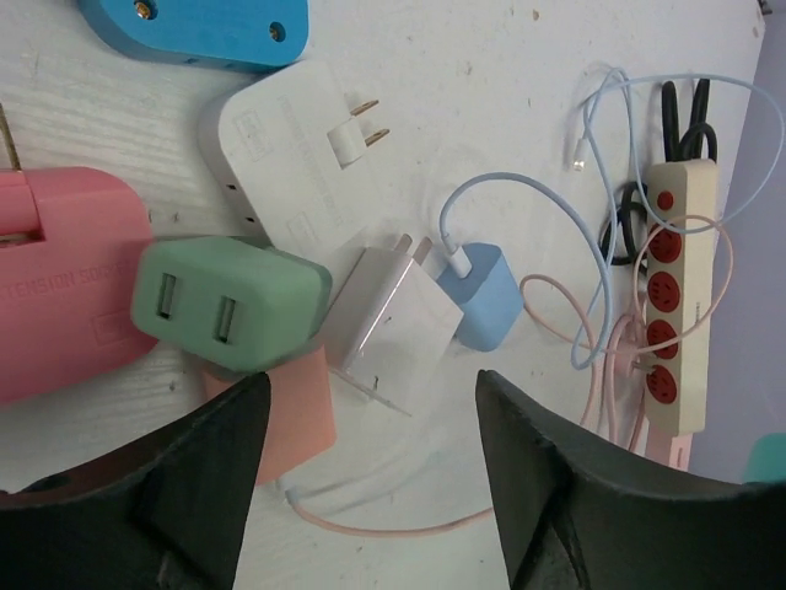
Tell me the width of the pale green USB plug in the real world. (Unit: centimeters)

5.0 centimetres

How far is it from the pink adapter at pixel (75, 226) over to the pale green USB plug at pixel (241, 306)? (Unit: centimeters)

5.0 centimetres

What distance separates the pale green USB plug from the camera? (Unit: centimeters)

11.8 centimetres

